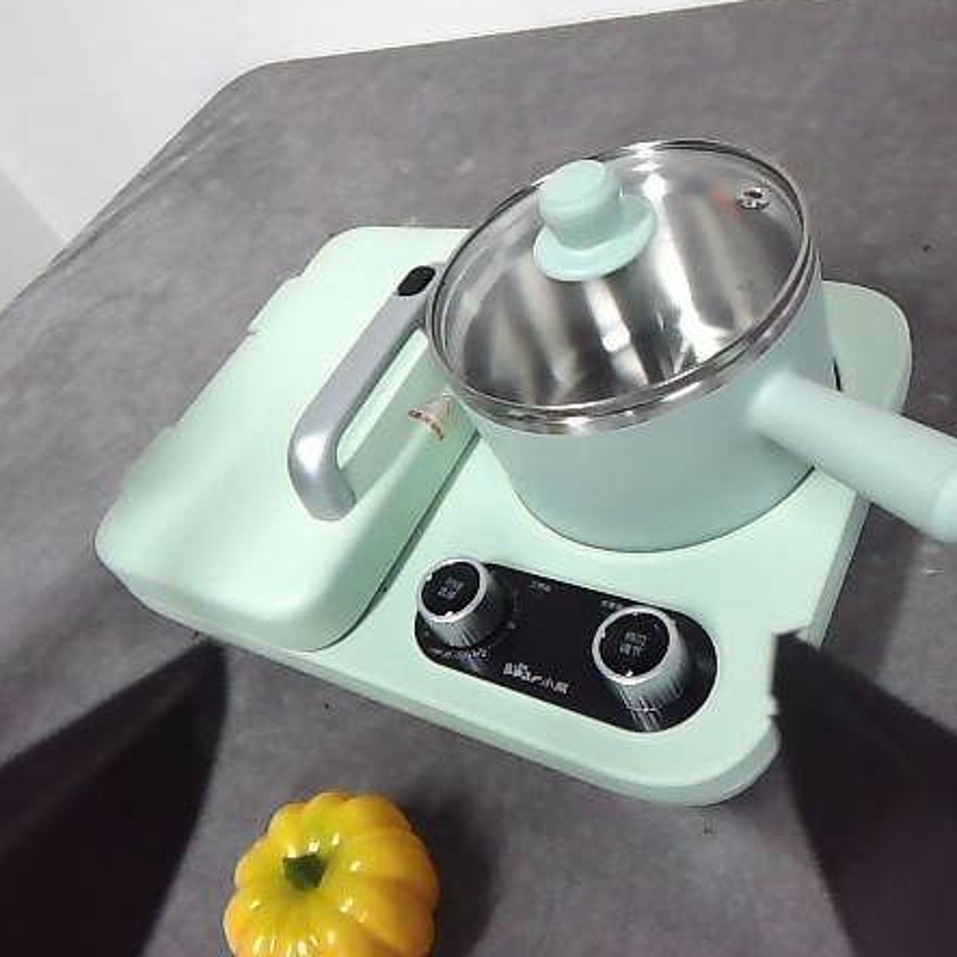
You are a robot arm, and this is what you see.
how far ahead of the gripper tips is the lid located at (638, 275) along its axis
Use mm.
258 millimetres
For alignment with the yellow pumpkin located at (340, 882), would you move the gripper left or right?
left
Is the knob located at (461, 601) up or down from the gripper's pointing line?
down
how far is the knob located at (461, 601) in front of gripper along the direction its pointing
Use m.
0.244 metres
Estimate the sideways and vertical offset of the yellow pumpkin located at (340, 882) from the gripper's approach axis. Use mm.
left: 58 millimetres, down: 215 millimetres
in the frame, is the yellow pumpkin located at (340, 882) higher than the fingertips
no
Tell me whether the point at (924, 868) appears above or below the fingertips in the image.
below
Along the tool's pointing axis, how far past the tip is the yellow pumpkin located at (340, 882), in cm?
17.6 centimetres
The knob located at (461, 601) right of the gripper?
no
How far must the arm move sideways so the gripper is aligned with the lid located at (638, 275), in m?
right: 0.053 metres
